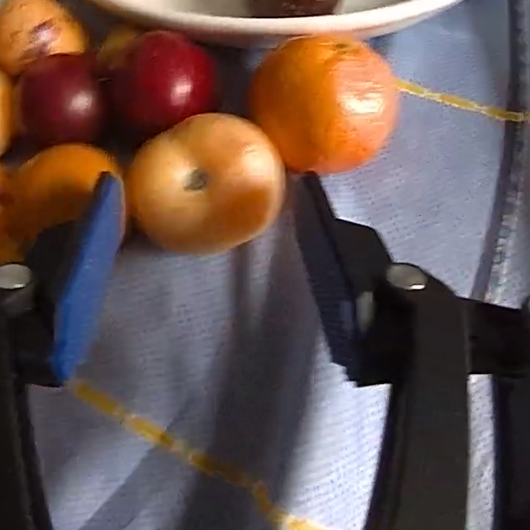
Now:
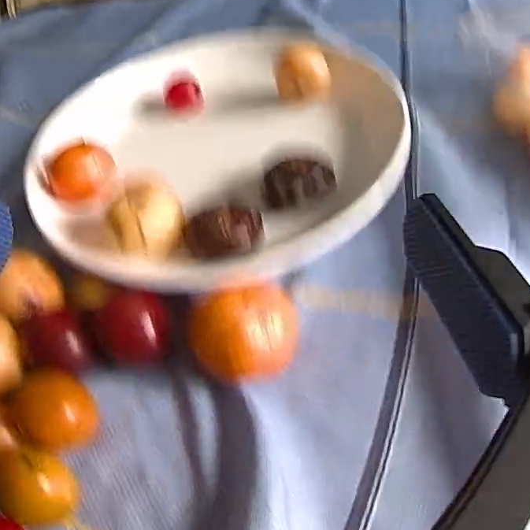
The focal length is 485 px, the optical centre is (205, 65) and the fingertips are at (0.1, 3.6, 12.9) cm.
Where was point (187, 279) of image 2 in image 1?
[245, 26]
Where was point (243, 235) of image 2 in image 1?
out of view
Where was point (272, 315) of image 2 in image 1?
[364, 71]
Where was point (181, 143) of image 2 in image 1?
out of view
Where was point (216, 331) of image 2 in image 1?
[292, 83]
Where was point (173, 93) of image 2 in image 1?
out of view
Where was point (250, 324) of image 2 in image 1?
[334, 75]
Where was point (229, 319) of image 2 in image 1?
[305, 68]
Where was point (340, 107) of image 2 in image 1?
out of view
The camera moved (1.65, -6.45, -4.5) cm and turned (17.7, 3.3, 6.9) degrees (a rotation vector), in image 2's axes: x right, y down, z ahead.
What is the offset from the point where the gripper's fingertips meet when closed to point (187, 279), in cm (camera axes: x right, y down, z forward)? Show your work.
Same point in image 1: (245, 26)
Lens distortion: too large to triangulate
Estimated depth ≈ 20.7 cm
Right of the camera ≈ -0.9 cm
Down from the camera ≈ 9.8 cm
Offset = (right, down, depth) − fingertips = (-0.9, 9.8, 20.7) − (0.1, 3.6, 12.9) = (-1.0, 6.2, 7.8) cm
Would closing now pinch that exact spot? no
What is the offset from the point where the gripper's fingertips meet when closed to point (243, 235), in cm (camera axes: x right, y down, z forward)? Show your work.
Same point in image 1: out of view, so can't triangulate
Estimated depth ≈ 23.8 cm
Right of the camera ≈ 2.0 cm
Down from the camera ≈ 8.8 cm
Offset = (right, down, depth) − fingertips = (2.0, 8.8, 23.8) − (0.1, 3.6, 12.9) = (1.9, 5.2, 10.9) cm
Would closing now pinch that exact spot? no
